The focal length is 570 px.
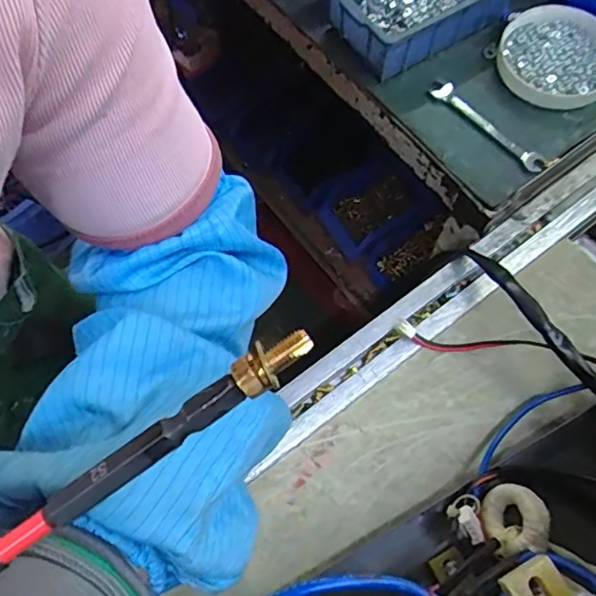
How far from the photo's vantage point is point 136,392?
0.849 ft

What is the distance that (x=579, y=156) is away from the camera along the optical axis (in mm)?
538

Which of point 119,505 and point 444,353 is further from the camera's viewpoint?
point 444,353

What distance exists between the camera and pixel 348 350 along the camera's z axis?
1.463ft

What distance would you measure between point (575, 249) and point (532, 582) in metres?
0.343

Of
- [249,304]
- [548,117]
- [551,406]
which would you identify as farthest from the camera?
[548,117]

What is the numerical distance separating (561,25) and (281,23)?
0.876ft

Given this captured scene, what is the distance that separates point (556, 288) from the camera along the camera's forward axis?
0.483 metres

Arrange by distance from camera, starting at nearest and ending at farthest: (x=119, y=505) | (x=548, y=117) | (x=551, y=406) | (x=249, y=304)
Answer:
(x=119, y=505) < (x=249, y=304) < (x=551, y=406) < (x=548, y=117)

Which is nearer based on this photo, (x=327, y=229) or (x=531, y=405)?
(x=531, y=405)

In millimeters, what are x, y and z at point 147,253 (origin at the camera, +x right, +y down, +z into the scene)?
(-74, -22, 280)

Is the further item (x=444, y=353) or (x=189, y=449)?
(x=444, y=353)

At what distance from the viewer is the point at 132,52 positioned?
0.721 feet

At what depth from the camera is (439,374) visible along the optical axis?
0.445 m

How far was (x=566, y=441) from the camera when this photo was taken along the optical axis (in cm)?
41.6

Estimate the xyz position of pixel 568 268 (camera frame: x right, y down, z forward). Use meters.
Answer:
(0.229, -0.025, 0.488)

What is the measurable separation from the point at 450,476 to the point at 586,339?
0.157 m

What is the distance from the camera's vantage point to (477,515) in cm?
36.8

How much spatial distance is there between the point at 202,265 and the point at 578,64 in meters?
0.433

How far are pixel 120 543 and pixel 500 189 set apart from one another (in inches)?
15.70

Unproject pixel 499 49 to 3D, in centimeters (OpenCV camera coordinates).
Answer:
(18.8, -23.2, 53.2)

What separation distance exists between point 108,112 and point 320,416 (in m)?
0.279

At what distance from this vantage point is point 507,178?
1.617 feet
